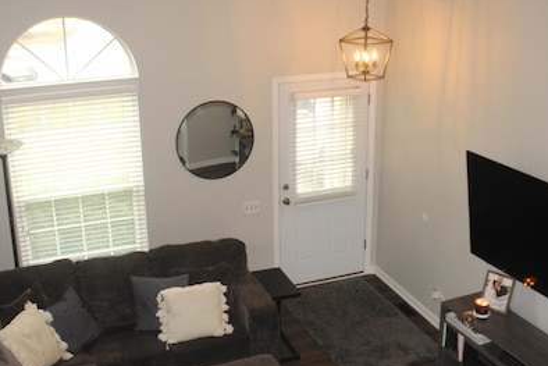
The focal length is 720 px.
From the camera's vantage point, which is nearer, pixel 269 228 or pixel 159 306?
pixel 159 306

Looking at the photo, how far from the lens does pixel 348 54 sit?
6.69 meters

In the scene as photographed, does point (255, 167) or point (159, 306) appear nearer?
point (159, 306)

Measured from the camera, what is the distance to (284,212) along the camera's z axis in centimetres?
702

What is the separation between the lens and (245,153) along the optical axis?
670cm

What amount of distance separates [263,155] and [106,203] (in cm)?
149

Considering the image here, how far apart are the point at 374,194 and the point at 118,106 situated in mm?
2696

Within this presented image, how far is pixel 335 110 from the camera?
22.7 feet

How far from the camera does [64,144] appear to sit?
6.10m

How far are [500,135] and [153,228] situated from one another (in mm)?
3096

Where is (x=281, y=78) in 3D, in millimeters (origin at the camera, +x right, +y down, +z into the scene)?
(71, -949, 6584)

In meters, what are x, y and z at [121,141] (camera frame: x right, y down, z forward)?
(-1.30, -0.36, 6.26)

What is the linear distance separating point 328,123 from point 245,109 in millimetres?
870

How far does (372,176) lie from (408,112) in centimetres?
90

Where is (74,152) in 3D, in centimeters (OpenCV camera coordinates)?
(-167, -26, 615)

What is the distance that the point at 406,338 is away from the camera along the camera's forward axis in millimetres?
6268

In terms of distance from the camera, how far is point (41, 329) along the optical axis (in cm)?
516

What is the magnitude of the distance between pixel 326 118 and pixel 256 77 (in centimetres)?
84

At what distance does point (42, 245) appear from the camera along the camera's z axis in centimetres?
630

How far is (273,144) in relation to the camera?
676 cm
